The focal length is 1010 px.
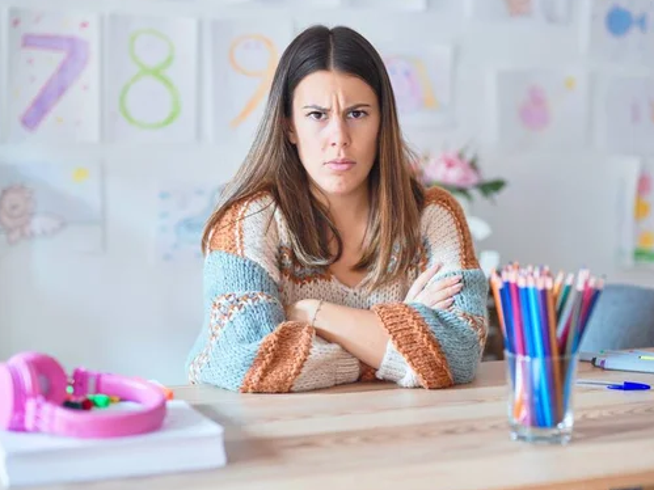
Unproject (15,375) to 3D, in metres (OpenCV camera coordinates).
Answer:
(-0.31, 0.13, 1.01)

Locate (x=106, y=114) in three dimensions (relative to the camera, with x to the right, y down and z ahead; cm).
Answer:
(-63, -37, 291)

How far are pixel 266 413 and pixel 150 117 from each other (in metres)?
1.86

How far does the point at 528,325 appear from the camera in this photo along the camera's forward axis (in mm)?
1054

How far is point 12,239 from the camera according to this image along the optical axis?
9.21 feet

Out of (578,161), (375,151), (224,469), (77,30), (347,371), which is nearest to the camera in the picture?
(224,469)

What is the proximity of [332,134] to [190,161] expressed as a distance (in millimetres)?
1395

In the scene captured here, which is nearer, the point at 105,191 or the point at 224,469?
the point at 224,469

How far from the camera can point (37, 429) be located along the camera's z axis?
98 centimetres

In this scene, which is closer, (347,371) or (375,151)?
(347,371)

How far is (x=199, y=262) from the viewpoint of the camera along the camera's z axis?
121 inches

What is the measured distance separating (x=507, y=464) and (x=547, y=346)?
14cm

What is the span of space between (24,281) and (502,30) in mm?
1773

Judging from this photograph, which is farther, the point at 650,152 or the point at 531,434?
the point at 650,152

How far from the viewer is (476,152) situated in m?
3.41

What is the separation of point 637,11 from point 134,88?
1875mm

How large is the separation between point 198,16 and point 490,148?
3.58 feet

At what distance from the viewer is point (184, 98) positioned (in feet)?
9.84

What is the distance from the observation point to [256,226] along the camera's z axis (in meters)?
1.69

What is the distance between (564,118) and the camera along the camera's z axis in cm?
356

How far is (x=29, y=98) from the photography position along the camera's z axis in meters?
2.82

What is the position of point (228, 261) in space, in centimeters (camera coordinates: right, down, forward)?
(-16, 3, 162)

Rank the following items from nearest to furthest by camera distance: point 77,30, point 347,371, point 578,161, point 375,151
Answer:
1. point 347,371
2. point 375,151
3. point 77,30
4. point 578,161
